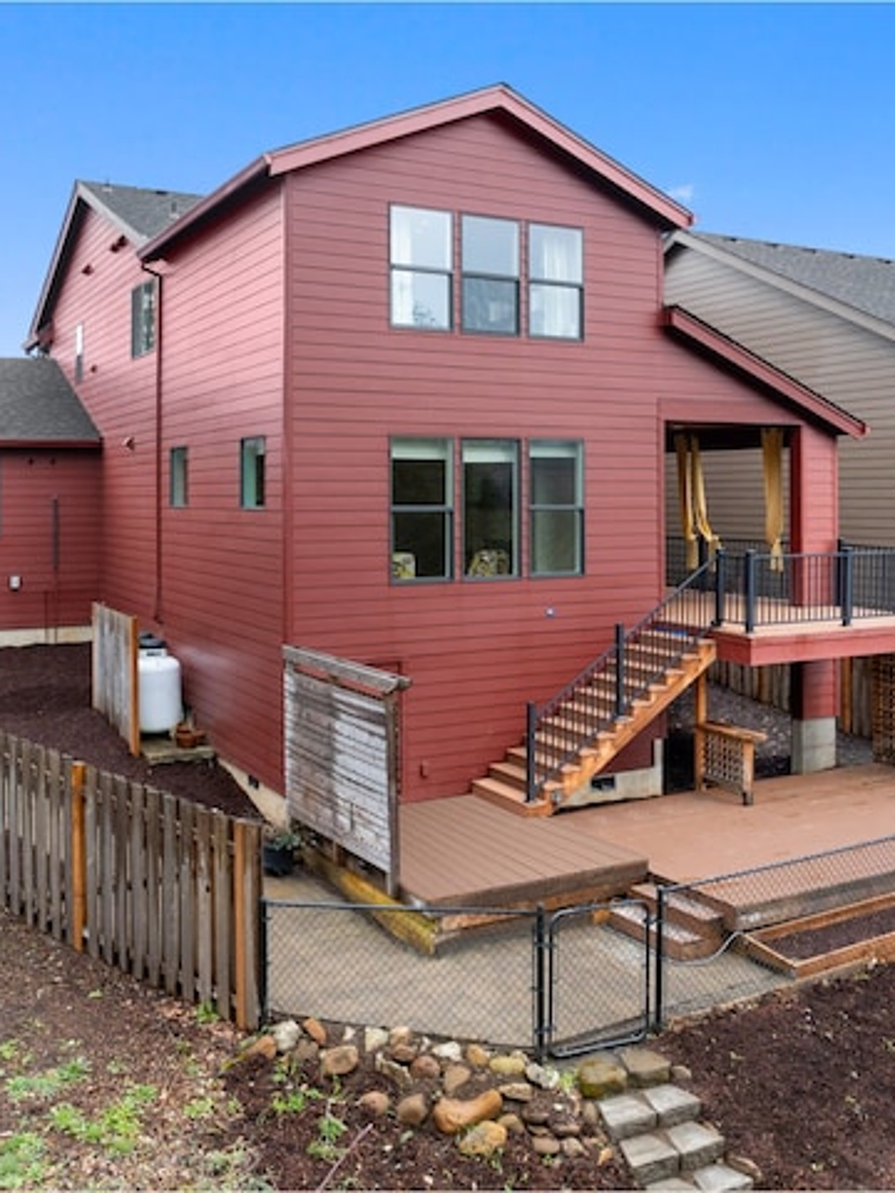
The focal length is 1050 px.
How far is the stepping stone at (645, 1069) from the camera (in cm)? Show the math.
Opposite edges: (622, 1064), (671, 1064)
Actual size: about 29.4 cm
Size in pixels = 671 - 622 = 49 px
Distance = focal length * actual size / size in pixels = 1050 * 29.4 / 49 = 630.0 cm
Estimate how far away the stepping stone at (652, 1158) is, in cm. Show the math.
Opposite edges: (622, 1157), (679, 1157)
Actual size: about 30.7 cm
Size in pixels = 679 - 622 = 57 px
Distance = focal length * actual size / size in pixels = 1050 * 30.7 / 57 = 565.5 cm
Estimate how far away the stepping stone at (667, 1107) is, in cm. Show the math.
Opposite edges: (647, 1103), (701, 1104)
Actual size: about 30.9 cm
Size in pixels = sqrt((701 - 647)^2 + (1104 - 1103)^2) = 54 px
Distance = focal length * actual size / size in pixels = 1050 * 30.9 / 54 = 600.8 cm
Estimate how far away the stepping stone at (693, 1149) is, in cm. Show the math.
Opposite edges: (677, 1156), (723, 1139)
Actual size: about 27.0 cm
Size in pixels = sqrt((723 - 677)^2 + (1156 - 1139)^2) = 49 px
Distance = focal length * actual size / size in pixels = 1050 * 27.0 / 49 = 578.6 cm
